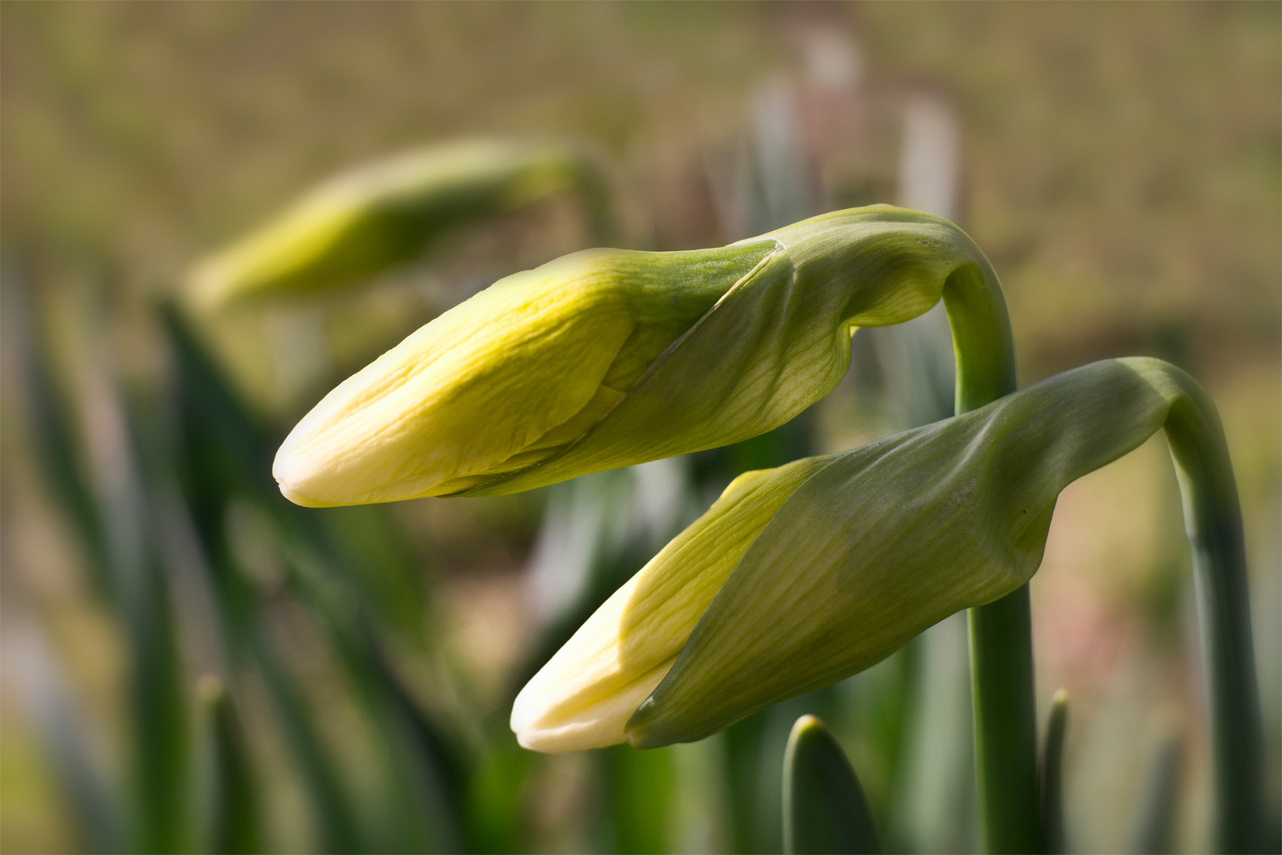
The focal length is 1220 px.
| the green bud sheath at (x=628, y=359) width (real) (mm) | 21 |
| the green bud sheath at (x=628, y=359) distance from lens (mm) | 121 |
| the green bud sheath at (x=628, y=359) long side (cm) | 7 |
